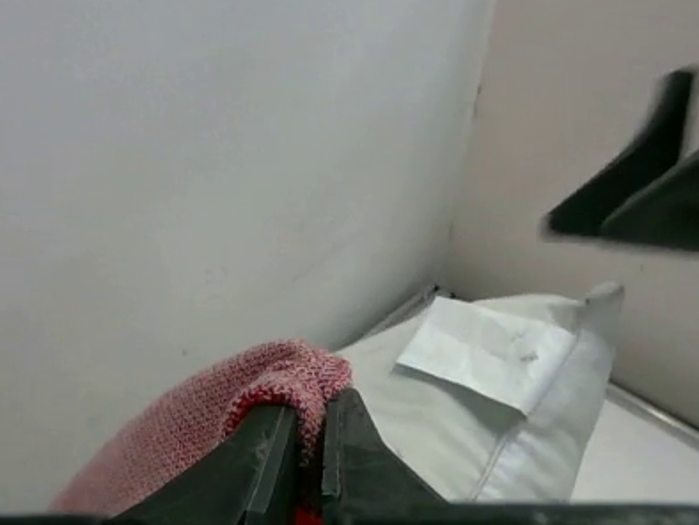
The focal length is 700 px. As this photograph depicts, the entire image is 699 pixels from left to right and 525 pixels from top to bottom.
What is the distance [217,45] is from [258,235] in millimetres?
201

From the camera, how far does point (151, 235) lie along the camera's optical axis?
0.566m

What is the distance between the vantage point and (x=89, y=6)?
0.439 meters

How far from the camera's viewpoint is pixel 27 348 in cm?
51.3

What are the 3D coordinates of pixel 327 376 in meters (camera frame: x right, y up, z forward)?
(-0.004, -0.023, 0.138)

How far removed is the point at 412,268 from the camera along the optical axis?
101.7cm

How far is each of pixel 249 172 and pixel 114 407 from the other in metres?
0.246

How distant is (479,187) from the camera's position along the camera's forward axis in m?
0.995

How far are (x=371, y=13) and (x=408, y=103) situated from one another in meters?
0.148

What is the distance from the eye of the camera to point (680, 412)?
36.97 inches

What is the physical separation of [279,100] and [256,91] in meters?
0.032

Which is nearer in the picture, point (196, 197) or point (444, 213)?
point (196, 197)

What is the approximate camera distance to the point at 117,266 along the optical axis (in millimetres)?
551

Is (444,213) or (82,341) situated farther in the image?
(444,213)

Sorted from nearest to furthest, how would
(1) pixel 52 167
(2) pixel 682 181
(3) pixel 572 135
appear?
(2) pixel 682 181
(1) pixel 52 167
(3) pixel 572 135

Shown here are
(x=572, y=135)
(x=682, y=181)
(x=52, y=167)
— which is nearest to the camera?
(x=682, y=181)

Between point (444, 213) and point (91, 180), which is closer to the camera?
point (91, 180)

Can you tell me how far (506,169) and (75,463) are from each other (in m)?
0.653

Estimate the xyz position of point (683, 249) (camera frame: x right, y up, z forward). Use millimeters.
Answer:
(153, 6, 320)

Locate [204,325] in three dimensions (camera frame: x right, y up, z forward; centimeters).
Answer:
(-14.2, -6.2, 67.6)

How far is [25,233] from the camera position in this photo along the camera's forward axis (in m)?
0.470

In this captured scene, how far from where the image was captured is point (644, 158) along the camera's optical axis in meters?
0.390

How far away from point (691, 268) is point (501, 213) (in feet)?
0.846
